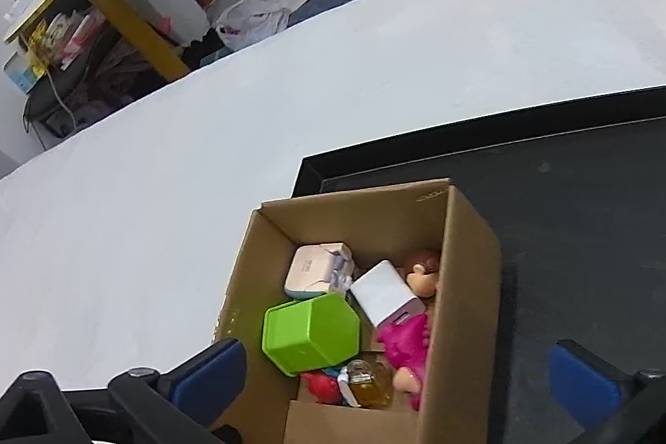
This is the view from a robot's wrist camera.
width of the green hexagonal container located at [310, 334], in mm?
About 45 mm.
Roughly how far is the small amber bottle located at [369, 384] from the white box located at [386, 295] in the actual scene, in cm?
My estimate is 6.2 cm.
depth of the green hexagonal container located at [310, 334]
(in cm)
Approximately 29.0 cm.
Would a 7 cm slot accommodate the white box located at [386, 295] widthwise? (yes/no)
Yes.
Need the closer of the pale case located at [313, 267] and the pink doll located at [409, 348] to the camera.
The pink doll sits closer.
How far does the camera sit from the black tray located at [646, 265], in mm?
Looks like 300 mm.
